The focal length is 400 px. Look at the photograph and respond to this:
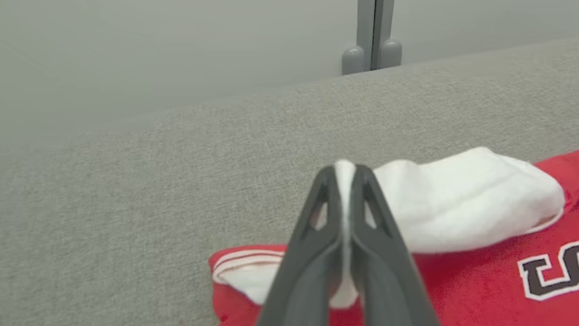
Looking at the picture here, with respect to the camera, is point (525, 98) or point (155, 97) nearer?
point (525, 98)

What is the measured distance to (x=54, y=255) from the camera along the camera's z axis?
0.238 meters

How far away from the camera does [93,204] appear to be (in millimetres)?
266

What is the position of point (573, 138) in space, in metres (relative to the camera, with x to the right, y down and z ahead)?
(0.203, -0.017, 0.251)

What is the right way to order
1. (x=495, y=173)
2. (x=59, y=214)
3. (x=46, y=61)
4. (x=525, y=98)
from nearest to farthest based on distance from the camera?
(x=495, y=173) < (x=59, y=214) < (x=525, y=98) < (x=46, y=61)

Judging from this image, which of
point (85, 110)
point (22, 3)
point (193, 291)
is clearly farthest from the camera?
point (85, 110)

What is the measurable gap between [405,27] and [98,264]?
1.875 ft

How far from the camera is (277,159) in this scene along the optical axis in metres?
0.274

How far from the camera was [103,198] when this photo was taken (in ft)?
0.880

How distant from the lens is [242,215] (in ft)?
0.785

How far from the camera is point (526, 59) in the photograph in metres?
0.357

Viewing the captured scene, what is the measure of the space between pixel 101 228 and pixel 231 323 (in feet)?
0.371

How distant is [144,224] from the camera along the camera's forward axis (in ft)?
0.807

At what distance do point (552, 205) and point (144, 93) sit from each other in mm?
582

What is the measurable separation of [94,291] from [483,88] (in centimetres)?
31.2

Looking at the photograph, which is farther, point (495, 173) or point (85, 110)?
point (85, 110)

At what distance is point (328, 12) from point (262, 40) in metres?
0.109

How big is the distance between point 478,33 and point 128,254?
667 millimetres

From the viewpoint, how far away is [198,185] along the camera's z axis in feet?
0.868

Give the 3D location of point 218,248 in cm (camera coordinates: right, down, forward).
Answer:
(-3.7, 4.7, 22.4)

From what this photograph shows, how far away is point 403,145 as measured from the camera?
0.877ft

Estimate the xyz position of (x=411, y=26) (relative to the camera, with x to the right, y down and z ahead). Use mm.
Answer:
(205, -230, 632)
